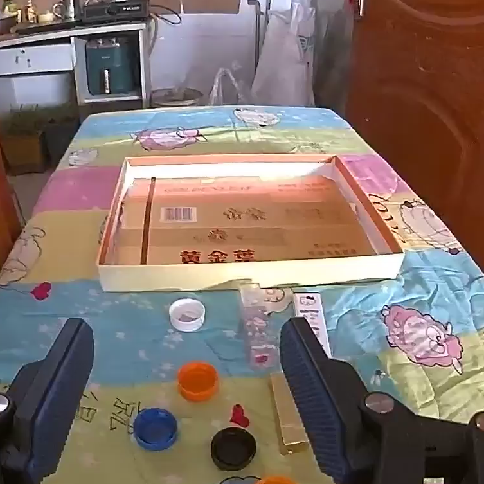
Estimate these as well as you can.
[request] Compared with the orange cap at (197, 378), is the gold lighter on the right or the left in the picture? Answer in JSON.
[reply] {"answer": "right"}
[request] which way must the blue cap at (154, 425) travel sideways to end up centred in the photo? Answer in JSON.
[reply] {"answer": "right"}
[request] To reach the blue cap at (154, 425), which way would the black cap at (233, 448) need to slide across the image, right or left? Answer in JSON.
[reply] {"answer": "left"}
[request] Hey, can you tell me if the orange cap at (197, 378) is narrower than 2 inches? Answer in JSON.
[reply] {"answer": true}
